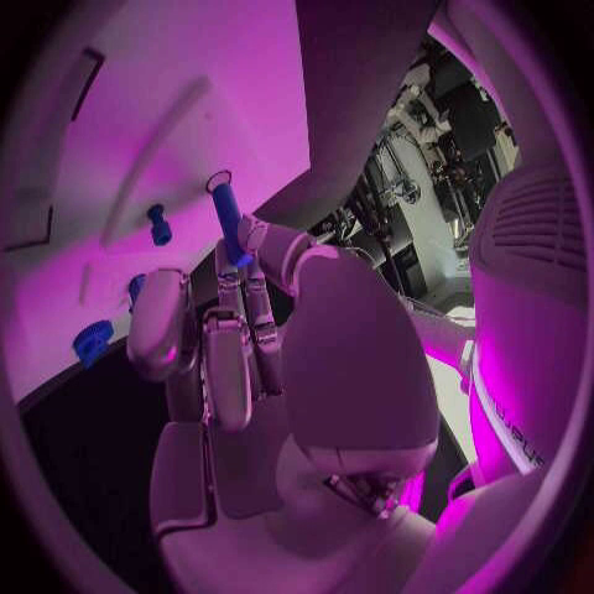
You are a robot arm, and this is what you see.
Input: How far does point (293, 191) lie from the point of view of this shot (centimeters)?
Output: 23.5 centimetres
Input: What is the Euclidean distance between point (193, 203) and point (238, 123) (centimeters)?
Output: 6.1 centimetres
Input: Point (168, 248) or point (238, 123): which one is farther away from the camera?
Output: Point (168, 248)
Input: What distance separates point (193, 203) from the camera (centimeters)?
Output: 11.0 centimetres
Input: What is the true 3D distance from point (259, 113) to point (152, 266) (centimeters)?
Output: 15.4 centimetres
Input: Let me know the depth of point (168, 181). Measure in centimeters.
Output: 7.5 centimetres
